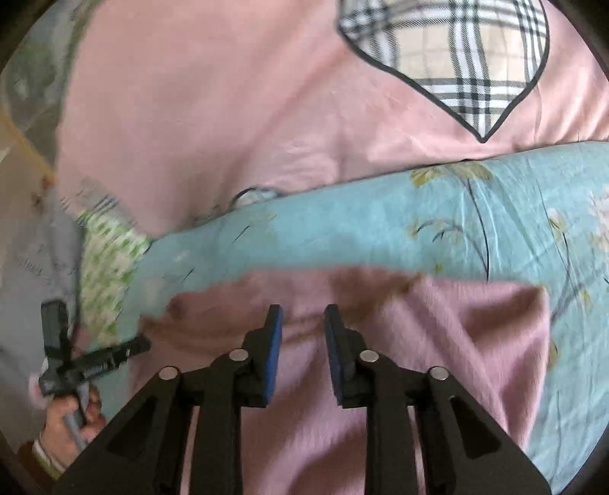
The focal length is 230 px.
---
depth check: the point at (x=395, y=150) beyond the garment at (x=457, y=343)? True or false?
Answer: true
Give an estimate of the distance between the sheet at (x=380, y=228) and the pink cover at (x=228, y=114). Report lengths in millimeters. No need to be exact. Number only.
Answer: 164
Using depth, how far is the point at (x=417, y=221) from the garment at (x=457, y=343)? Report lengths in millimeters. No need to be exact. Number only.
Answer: 99
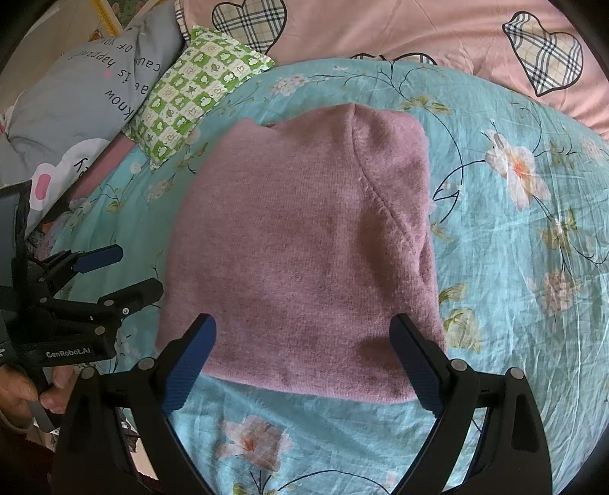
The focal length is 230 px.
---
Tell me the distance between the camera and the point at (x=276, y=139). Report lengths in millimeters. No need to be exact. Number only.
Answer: 229
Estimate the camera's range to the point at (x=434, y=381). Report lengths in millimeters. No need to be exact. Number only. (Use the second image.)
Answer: 63
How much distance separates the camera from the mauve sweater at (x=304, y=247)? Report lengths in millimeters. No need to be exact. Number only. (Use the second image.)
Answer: 157
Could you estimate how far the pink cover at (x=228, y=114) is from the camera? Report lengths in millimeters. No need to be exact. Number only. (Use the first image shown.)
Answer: 172
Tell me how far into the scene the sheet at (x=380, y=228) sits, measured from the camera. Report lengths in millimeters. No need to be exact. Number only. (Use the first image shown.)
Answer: 183
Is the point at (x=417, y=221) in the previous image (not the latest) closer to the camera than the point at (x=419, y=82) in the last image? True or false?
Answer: true
